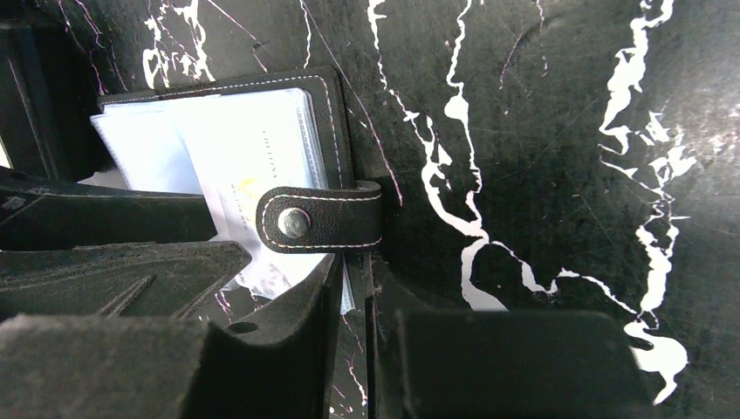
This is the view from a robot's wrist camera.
The true width of the leather @ (x=343, y=209) is 21 millimetres.
The physical length of the leather @ (x=343, y=209) comes to roughly 39 millimetres.
From the look of it, the leather @ (x=343, y=209) is 118 millimetres from the camera.
